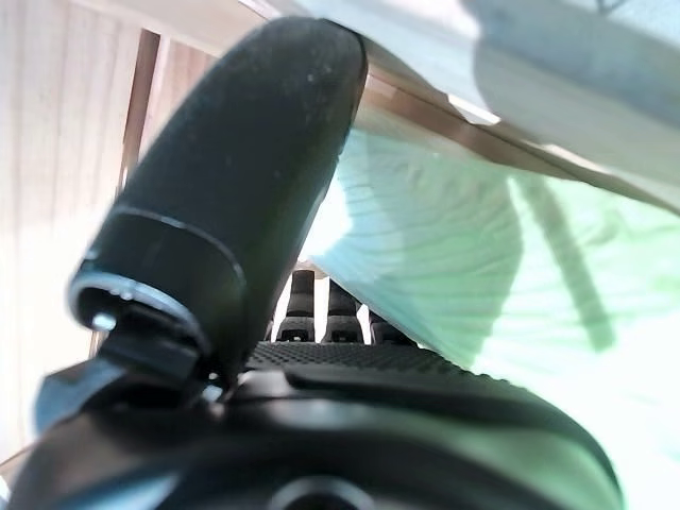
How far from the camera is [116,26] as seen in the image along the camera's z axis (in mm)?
126

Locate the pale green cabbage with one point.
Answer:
(457, 255)

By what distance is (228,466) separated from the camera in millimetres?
43

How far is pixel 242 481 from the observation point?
42 millimetres

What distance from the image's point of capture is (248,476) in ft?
0.139

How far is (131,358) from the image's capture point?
0.156 feet

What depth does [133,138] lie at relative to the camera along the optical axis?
16.0cm

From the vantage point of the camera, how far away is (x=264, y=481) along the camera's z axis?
4.2 cm
